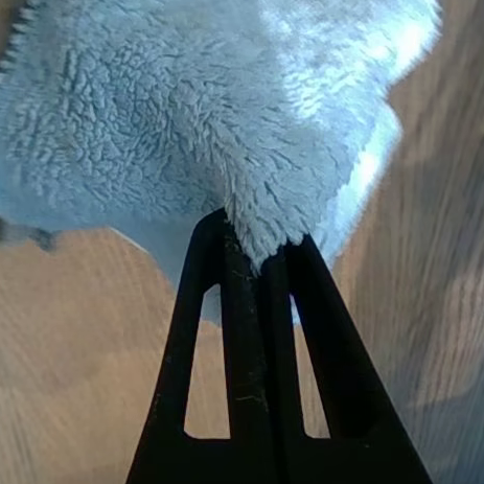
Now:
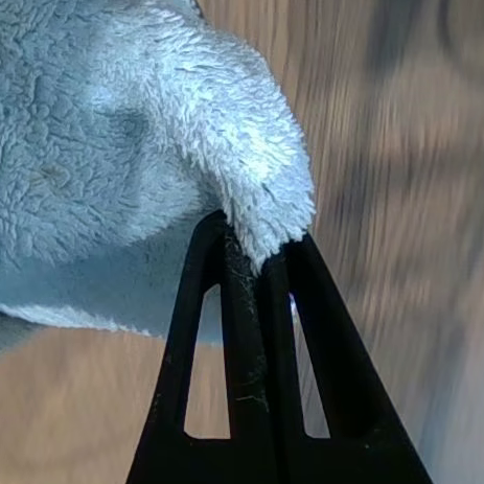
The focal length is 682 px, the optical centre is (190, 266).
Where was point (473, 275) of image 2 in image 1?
out of view
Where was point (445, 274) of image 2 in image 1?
out of view
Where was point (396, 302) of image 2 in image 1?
out of view
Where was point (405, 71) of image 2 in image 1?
out of view
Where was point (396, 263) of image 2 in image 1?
out of view
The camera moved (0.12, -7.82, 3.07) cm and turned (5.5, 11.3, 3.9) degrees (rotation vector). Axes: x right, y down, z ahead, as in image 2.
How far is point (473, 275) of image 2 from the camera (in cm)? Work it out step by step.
In image 1: out of view, so can't triangulate
Depth: about 39.2 cm
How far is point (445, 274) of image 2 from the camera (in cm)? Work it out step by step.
In image 1: out of view, so can't triangulate
Depth: about 38.3 cm
